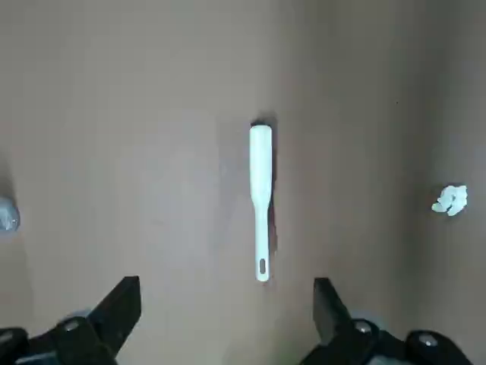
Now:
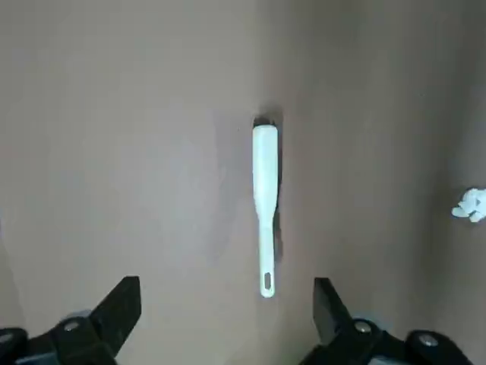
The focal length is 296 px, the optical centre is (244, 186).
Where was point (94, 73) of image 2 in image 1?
[111, 83]
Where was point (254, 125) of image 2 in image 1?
[251, 125]
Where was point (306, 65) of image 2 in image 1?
[296, 76]
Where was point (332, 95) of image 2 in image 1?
[320, 102]
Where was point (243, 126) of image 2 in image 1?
[242, 129]
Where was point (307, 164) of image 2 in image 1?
[299, 164]
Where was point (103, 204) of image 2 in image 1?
[114, 200]
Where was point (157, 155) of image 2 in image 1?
[164, 155]
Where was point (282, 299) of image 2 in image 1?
[279, 290]
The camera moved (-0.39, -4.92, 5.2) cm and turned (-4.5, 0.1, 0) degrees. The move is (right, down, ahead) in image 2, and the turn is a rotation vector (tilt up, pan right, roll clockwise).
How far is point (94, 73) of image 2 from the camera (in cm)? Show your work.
Same point in image 1: (111, 83)
Lens distortion: small
Without the rotation = (111, 83) rotated by (4.5, -0.1, 0) degrees = (106, 56)
Parallax in y = 56 - 73 = -17 px
Pixels from centre = 56 - 186 = -130 px
Depth = (focal length * move down - pixels from centre * move ahead) / parallax = (296 * (-4.92) - (-130) * 5.2) / (-17) = (-1456.32 - (-676)) / (-17) = -780.32 / (-17) = 45.9 cm
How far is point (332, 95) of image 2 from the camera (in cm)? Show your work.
Same point in image 1: (320, 102)
Lens distortion: small
Without the rotation = (320, 102) rotated by (4.5, -0.1, 0) degrees = (321, 76)
Parallax in y = 76 - 95 = -19 px
Pixels from centre = 76 - 186 = -110 px
Depth = (focal length * move down - pixels from centre * move ahead) / parallax = (296 * (-4.92) - (-110) * 5.2) / (-19) = (-1456.32 - (-572)) / (-19) = -884.32 / (-19) = 46.5 cm
